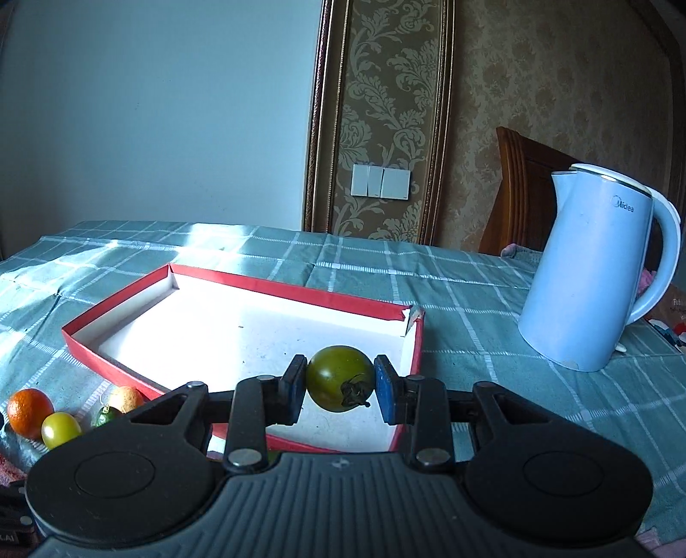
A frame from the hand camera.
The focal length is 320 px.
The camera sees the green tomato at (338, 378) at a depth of 5 in.
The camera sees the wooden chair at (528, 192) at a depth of 36 in.
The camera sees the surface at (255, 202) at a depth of 35 in.
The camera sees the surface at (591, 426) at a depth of 8 in.
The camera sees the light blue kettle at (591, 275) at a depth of 11 in.
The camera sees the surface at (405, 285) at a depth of 18 in.
